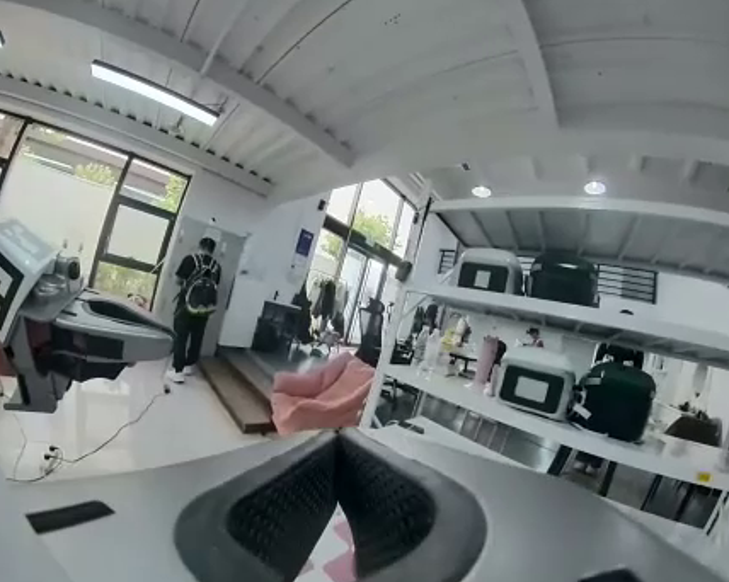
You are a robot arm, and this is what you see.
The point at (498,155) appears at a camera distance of 5.6 feet.
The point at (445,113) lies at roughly 5.8 feet from the camera.
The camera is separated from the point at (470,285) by 4.0 feet.
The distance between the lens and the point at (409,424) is 4.6 feet.
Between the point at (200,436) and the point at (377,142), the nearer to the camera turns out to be the point at (200,436).
